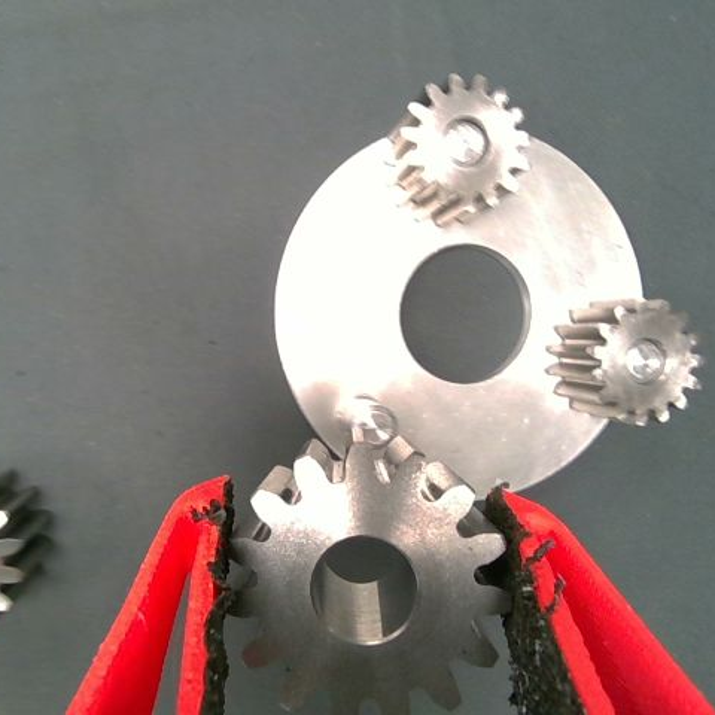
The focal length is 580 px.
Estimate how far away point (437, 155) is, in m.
0.18
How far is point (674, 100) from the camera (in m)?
0.23
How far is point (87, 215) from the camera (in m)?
0.20
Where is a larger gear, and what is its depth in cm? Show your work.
Location: (379, 522)
Opposite edges: (251, 579), (476, 575)
Size in pixels = √((476 − 251)² + (579 − 575)²) = 225 px
True size ≈ 3.2 cm
Distance from the camera = focal length × true size / size in pixels = 580 × 3.2 / 225 = 8.2 cm
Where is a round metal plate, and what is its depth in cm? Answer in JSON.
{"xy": [356, 249], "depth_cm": 20.6}
